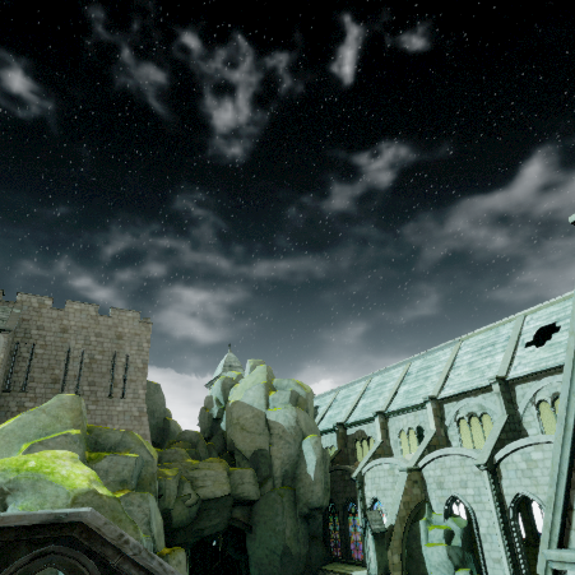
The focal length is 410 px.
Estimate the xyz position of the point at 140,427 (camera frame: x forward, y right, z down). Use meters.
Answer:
(30.04, -11.05, 10.71)

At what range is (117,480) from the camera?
1815 cm

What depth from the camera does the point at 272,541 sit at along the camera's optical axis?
28982 mm

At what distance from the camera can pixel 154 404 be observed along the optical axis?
40.8 m

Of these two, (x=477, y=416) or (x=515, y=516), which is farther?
(x=477, y=416)

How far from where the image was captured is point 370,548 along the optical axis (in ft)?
75.6

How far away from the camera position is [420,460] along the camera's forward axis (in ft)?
90.0

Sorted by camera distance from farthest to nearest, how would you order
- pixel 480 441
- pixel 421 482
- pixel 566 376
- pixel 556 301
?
pixel 480 441, pixel 556 301, pixel 421 482, pixel 566 376

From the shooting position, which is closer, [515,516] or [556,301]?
[515,516]

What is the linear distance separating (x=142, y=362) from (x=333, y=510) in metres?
21.4

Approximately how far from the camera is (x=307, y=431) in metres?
33.7

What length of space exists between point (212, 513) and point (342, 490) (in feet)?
36.4

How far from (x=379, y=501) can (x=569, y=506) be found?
82.6 feet

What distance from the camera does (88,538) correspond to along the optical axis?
3.25 m

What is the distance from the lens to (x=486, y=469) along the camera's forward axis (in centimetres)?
2218

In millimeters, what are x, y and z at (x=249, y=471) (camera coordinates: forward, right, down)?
(31114, -3032, 14664)

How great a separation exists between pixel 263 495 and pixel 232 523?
3009 mm

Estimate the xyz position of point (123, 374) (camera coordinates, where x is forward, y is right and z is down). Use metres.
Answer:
(31.57, -12.86, 6.95)

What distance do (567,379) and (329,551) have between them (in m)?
33.1

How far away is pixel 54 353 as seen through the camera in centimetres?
2986

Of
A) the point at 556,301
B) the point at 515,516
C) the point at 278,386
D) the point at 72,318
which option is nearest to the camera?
the point at 515,516

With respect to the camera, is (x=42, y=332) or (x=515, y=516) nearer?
(x=515, y=516)

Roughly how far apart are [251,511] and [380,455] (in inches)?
453
